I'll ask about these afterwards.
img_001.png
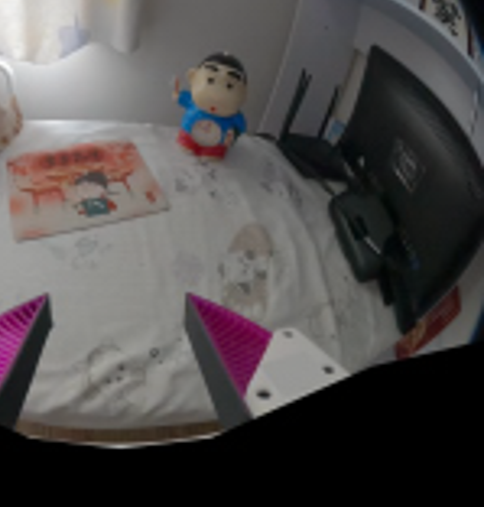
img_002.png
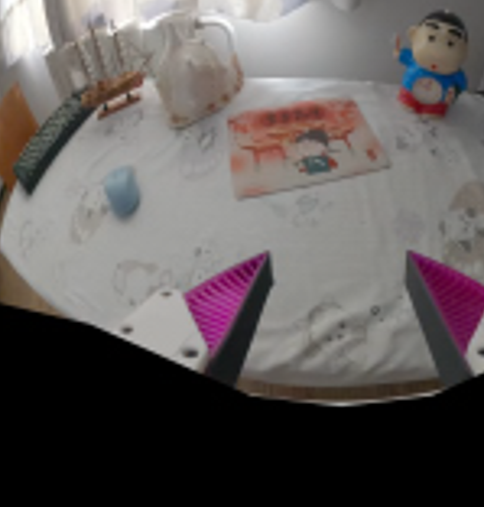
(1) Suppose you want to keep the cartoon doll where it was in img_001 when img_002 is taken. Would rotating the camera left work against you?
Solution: yes
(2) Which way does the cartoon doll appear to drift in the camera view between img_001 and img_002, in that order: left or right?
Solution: right
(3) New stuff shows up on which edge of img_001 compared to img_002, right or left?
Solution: right
